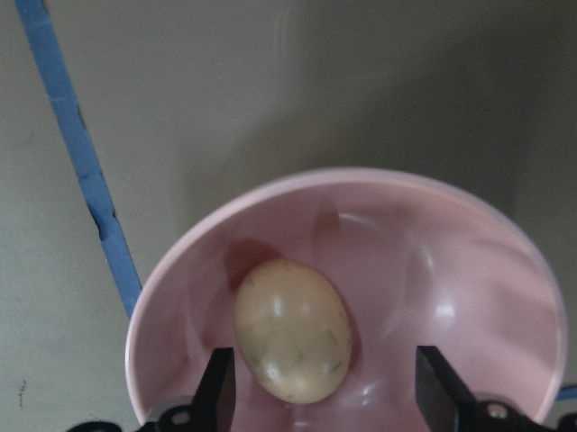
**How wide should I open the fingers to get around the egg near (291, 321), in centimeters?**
4 cm

